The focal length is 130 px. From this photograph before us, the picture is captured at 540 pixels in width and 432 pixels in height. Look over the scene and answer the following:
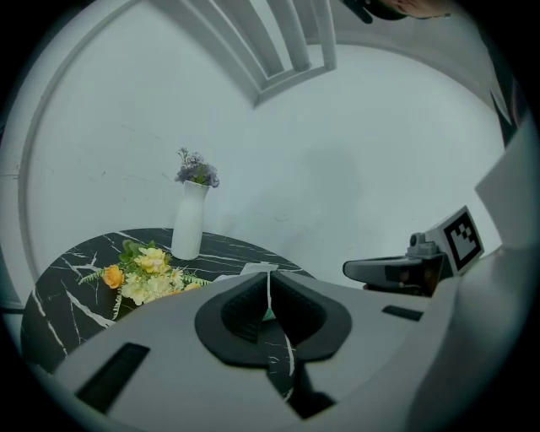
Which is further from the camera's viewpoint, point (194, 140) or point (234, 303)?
point (194, 140)

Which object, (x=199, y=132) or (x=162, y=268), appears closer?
(x=162, y=268)

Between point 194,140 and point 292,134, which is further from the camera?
point 292,134

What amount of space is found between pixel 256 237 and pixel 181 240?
0.409 metres

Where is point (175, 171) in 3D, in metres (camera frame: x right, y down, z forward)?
(-0.416, -0.190, 0.482)

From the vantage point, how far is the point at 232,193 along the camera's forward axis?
0.775 meters

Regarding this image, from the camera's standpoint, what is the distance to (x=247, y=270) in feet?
0.868

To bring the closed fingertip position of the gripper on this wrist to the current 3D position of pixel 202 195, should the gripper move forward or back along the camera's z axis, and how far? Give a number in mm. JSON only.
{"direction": "forward", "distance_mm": 247}

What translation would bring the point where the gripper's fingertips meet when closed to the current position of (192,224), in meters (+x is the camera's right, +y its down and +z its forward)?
(-0.233, -0.023, 0.235)

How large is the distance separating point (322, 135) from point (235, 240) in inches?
28.41

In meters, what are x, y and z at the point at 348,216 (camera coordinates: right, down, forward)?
(0.353, 0.011, 0.511)

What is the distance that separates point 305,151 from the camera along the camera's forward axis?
1.985 feet

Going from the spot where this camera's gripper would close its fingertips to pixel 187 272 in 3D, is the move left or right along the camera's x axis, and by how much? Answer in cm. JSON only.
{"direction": "left", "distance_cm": 22.6}

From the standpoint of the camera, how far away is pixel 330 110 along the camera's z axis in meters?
0.552

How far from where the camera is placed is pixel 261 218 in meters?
0.685

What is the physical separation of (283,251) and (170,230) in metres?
0.549

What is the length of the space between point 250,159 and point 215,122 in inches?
11.40

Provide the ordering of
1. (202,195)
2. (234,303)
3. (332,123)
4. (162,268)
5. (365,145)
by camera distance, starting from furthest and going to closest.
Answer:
(332,123) > (365,145) > (202,195) > (162,268) > (234,303)

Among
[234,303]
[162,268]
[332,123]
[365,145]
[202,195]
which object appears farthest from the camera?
[332,123]

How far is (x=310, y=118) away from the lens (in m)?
0.599

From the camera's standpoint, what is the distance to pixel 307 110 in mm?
605

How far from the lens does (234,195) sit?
0.766 m

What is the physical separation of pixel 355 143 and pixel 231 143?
0.689 m

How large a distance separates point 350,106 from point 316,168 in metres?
0.436

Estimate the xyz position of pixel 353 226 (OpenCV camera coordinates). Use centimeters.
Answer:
(37.6, 5.6, 49.8)

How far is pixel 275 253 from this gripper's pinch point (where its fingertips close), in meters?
0.551

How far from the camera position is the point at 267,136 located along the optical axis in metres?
0.704
